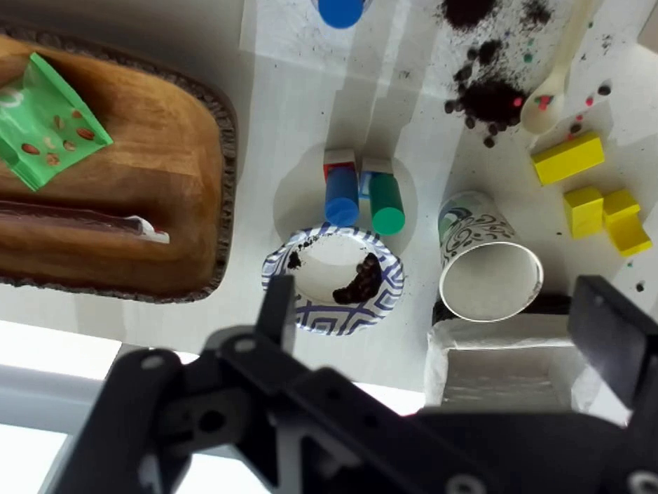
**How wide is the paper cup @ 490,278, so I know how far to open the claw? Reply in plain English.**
I'd say 0.081 m.

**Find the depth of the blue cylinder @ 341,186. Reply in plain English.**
Roughly 0.442 m.

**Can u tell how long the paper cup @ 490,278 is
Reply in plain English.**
Roughly 0.119 m at its longest.

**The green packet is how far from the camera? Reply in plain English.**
Roughly 0.445 m.

